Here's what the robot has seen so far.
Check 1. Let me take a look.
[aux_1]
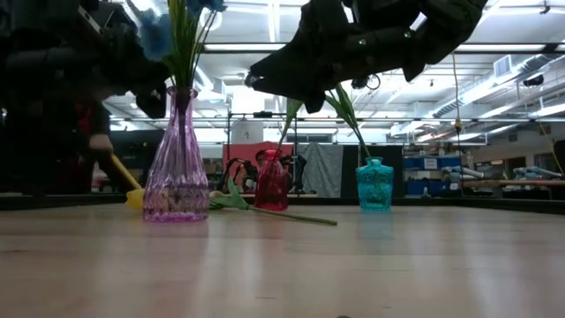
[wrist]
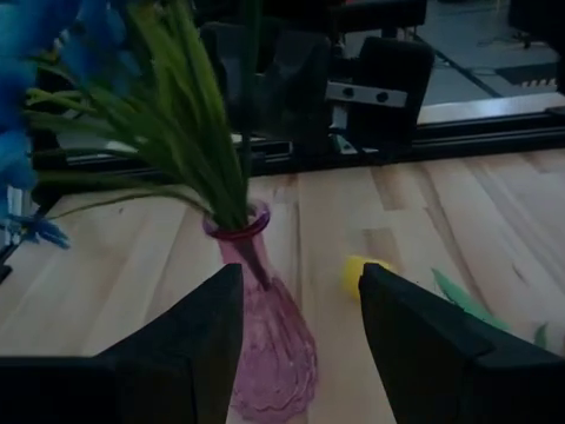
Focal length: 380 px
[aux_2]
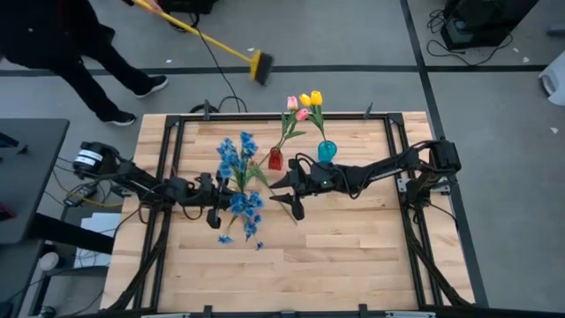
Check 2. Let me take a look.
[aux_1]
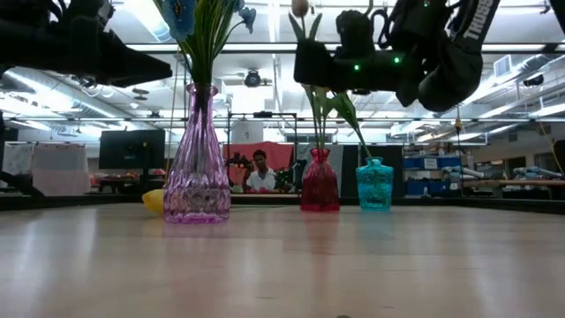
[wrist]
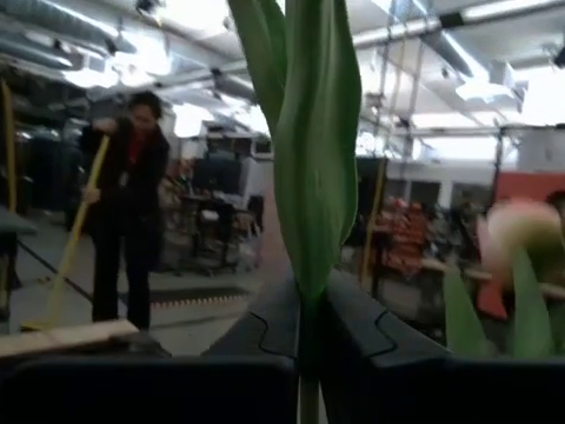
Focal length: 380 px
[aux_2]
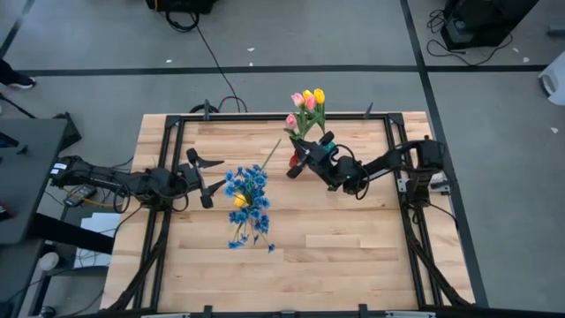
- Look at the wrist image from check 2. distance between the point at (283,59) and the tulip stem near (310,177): 3.1 centimeters
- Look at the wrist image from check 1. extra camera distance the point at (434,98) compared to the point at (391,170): 224.7 centimeters
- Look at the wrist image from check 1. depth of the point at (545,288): 30.7 centimeters
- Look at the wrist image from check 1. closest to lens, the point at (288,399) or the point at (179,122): the point at (179,122)
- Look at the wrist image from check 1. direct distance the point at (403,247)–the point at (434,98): 268.4 centimeters
